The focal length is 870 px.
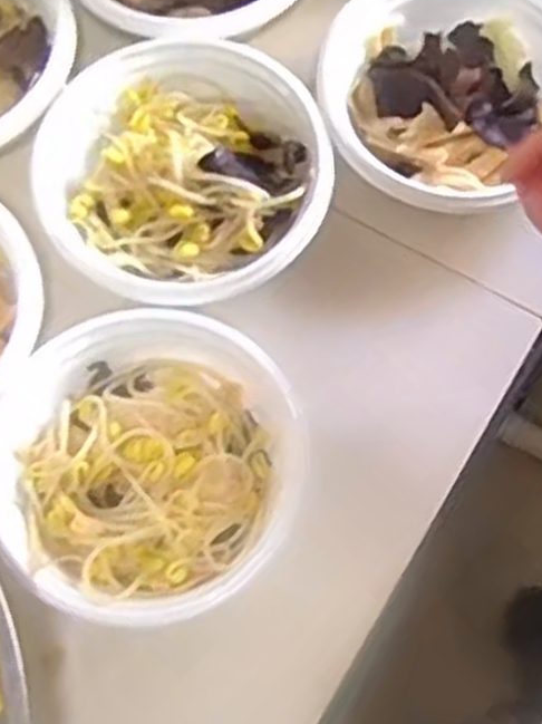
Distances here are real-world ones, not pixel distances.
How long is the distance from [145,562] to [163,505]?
29 mm

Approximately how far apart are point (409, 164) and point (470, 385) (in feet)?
0.42

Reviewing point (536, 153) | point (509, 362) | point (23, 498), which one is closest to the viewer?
point (536, 153)

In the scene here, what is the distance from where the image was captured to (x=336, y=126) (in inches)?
19.69

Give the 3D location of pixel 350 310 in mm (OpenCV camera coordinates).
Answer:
(48, -29, 526)

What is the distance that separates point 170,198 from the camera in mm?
490

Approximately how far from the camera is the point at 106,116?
0.53 meters

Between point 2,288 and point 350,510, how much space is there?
0.734 ft

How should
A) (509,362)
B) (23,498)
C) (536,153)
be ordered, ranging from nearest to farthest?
(536,153)
(23,498)
(509,362)

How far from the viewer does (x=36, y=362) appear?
18.15 inches

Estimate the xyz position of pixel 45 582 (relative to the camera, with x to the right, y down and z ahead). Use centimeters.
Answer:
(-10.4, 10.4, 41.0)

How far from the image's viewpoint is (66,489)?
1.449ft

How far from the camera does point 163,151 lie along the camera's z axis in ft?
1.62

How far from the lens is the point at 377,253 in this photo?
522 mm

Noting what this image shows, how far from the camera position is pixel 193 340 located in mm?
459

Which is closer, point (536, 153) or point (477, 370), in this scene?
point (536, 153)

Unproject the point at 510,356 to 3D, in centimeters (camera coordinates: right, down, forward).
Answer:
(13.8, -0.3, 49.7)

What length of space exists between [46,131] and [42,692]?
0.30m

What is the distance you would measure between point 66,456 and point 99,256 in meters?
0.11

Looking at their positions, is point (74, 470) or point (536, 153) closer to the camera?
point (536, 153)

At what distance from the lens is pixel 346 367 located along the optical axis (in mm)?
523

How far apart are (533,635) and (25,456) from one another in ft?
2.28

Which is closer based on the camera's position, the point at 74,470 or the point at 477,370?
the point at 74,470
